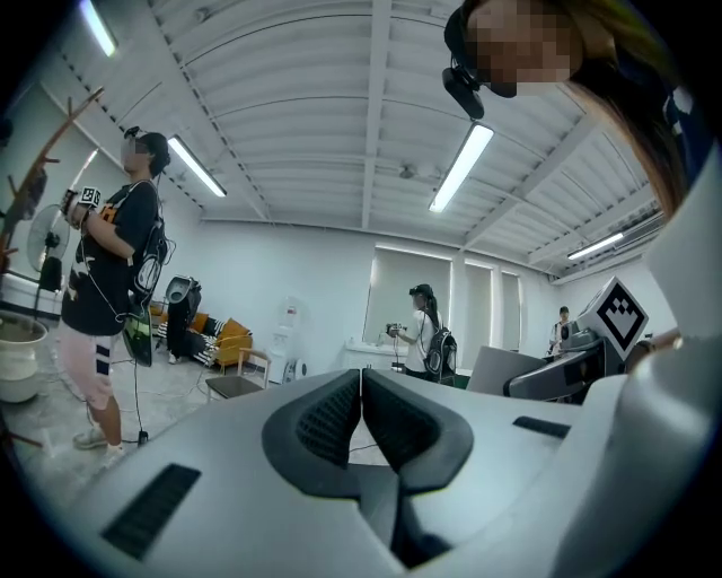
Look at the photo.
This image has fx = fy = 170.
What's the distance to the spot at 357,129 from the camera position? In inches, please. 59.1in
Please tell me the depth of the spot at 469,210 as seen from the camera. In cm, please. 241.1cm
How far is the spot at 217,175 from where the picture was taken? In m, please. 2.153m
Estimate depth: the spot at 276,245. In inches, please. 128.7in
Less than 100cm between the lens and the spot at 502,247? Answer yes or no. no
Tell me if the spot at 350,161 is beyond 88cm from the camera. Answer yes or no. yes
